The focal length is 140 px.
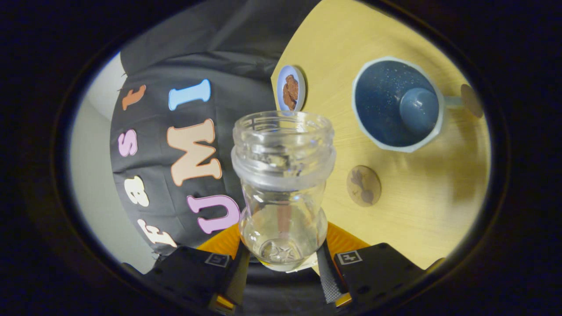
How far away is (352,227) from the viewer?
0.921 ft

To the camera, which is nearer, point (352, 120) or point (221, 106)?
point (352, 120)

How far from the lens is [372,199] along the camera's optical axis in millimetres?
215

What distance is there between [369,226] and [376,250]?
0.684ft

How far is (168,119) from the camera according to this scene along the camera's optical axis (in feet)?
1.930

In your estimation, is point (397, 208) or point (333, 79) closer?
point (397, 208)

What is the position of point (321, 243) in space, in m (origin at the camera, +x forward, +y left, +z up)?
(0.092, -0.028, -0.071)

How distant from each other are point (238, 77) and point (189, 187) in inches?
29.82

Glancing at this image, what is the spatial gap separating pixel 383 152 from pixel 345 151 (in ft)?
0.326

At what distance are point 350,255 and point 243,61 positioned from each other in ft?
3.307

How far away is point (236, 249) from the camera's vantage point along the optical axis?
3.31 inches

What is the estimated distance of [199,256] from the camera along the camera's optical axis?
60mm

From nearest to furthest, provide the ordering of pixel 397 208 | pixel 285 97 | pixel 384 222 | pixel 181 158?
1. pixel 397 208
2. pixel 384 222
3. pixel 285 97
4. pixel 181 158

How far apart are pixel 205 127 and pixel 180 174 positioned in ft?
1.046

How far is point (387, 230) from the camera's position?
6.84 inches

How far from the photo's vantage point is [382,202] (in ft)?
0.627

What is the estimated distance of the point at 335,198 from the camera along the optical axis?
1.104 feet

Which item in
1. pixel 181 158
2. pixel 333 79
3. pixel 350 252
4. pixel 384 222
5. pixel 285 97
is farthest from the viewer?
pixel 181 158

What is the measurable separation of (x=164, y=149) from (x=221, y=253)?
831 millimetres

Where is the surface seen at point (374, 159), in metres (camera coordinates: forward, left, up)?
(0.202, -0.147, 0.008)

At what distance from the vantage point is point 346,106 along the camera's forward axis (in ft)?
0.768

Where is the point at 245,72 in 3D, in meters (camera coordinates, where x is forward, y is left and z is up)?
(0.653, 0.226, 0.611)
